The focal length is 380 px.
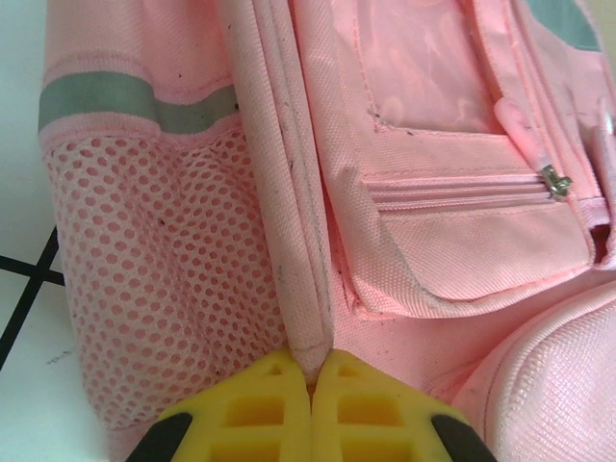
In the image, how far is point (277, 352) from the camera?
0.089 metres

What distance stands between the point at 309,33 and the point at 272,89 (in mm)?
27

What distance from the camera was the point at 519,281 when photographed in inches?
4.96

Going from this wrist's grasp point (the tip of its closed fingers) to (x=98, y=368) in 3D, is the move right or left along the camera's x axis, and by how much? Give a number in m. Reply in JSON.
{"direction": "left", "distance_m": 0.054}

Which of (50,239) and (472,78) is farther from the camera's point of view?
(472,78)

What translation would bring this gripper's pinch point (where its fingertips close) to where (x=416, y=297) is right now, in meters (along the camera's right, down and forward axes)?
(0.028, -0.017, 0.008)

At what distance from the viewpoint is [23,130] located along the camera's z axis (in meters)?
0.129

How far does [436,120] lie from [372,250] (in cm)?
8.4

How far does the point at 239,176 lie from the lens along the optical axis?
0.116 m

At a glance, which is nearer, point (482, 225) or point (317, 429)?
point (317, 429)

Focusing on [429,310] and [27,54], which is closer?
[429,310]

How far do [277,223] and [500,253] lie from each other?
8.0cm

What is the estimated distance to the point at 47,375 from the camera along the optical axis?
0.124 m

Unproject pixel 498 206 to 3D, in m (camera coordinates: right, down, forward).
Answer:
(0.071, -0.010, 0.139)

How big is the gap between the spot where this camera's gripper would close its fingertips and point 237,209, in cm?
5.2

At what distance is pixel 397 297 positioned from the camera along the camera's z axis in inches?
4.01

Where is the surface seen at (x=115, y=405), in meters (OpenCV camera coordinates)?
(-0.048, 0.043, 0.095)

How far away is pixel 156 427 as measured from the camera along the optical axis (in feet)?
0.199

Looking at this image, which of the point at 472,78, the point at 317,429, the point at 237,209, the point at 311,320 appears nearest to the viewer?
the point at 317,429

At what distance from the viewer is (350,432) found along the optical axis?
0.060 meters

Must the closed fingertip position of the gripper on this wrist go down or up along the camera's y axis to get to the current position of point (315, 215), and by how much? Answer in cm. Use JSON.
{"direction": "up", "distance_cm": 3.9}

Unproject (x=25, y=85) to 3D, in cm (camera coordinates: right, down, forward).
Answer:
(-9.7, -5.1, 13.1)

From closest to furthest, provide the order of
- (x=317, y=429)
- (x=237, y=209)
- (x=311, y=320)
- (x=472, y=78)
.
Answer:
(x=317, y=429) → (x=311, y=320) → (x=237, y=209) → (x=472, y=78)

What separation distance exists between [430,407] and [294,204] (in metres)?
0.053

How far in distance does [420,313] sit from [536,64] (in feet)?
0.511

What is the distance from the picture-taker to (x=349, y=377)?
0.255 ft

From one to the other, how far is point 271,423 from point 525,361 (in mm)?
89
